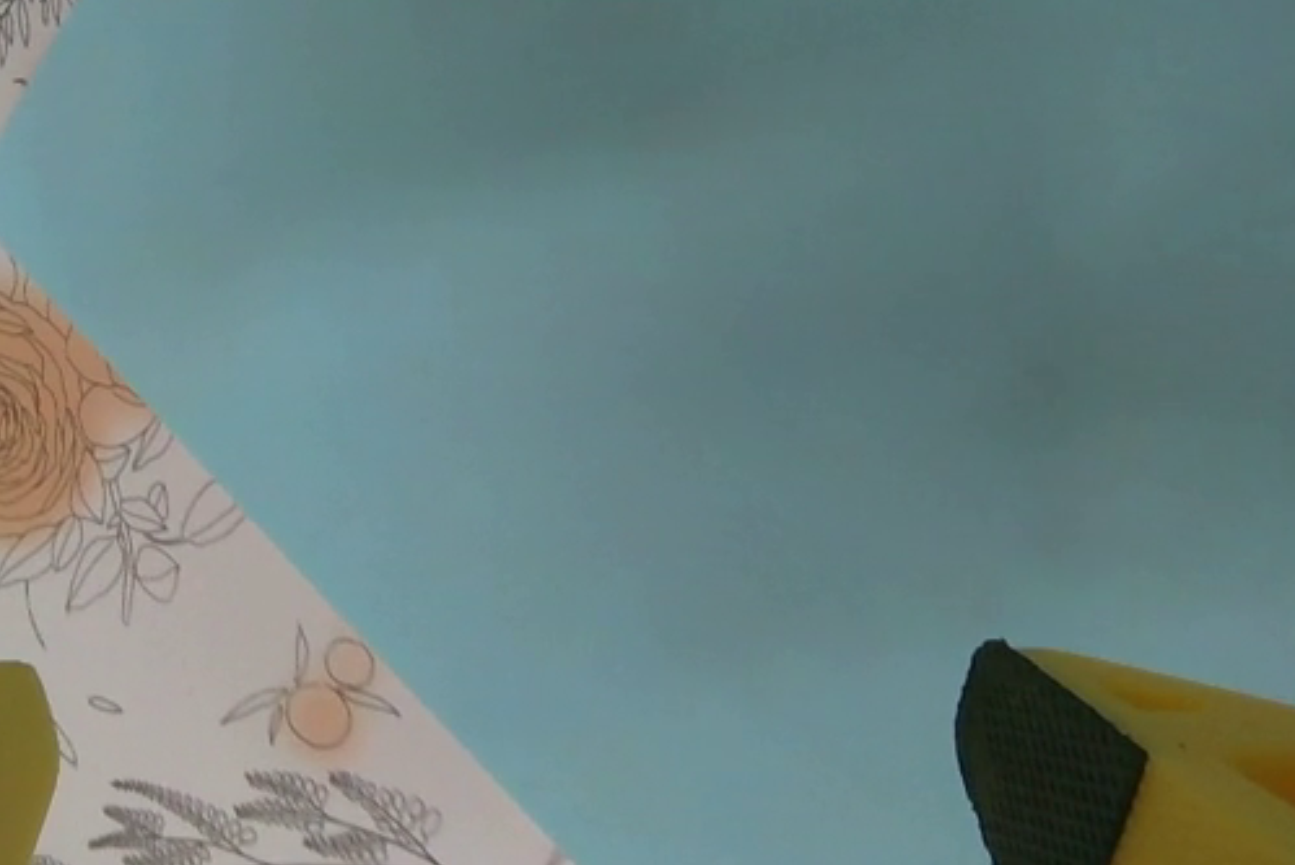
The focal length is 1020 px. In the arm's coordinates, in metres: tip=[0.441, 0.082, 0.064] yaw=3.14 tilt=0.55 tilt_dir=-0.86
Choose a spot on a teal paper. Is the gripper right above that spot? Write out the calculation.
Teal paper: pixel (686, 170)
Going straight down, the gripper lands at: (643, 559)
Error right in the image ~ 0.007 m
Error up in the image ~ 0.053 m
Image right, in the arm's axes = (cos(yaw), sin(yaw)) = (cos(3.14), sin(3.14)) = (-1.000, 0.002)
Image up, in the arm's axes = (-sin(yaw), cos(yaw)) = (-0.002, -1.000)
Move = error right * image right + error up * image up = 0.007 * (-1.000, 0.002) + 0.053 * (-0.002, -1.000) = (-0.007, -0.053) m
Goal = tip + move = (0.441, 0.082) + (-0.007, -0.053) = (0.434, 0.029) m
Distance to move = sqrt((-0.007)**2 + (-0.053)**2) = 0.053 m
Lined up (within 0.02 m)? 0.053 >= 0.02, so no
